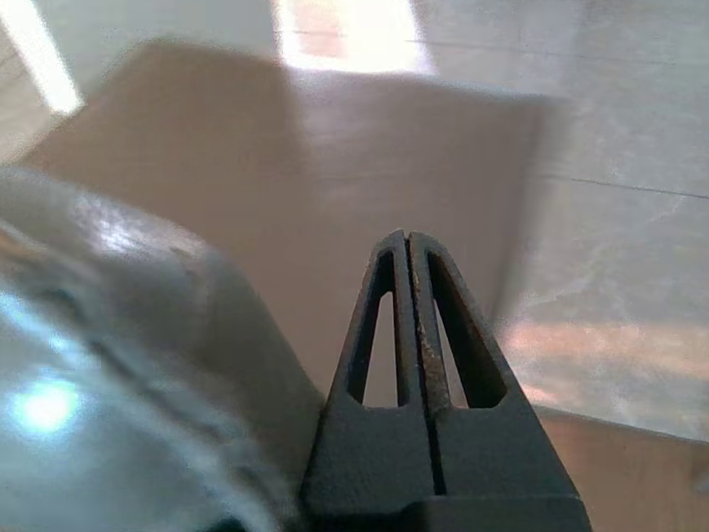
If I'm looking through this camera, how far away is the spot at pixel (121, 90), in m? 0.446 metres.
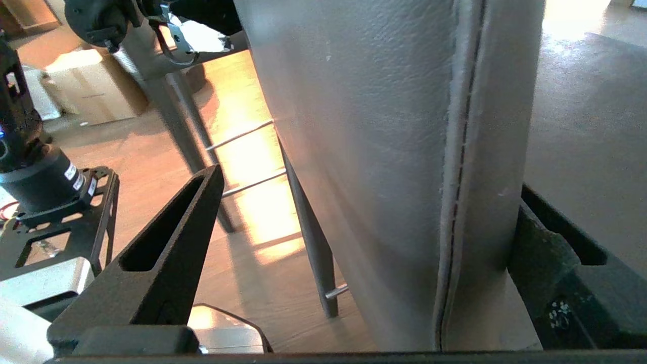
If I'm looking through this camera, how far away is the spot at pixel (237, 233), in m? 1.035 metres.
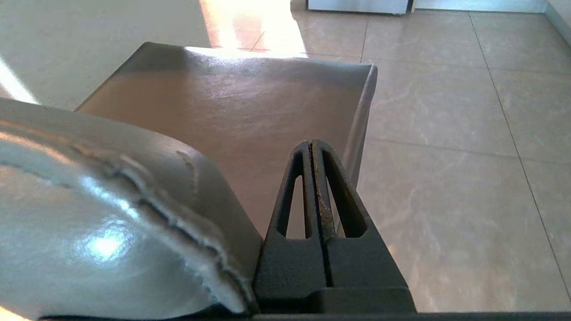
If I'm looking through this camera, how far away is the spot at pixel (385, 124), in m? 1.203 metres.
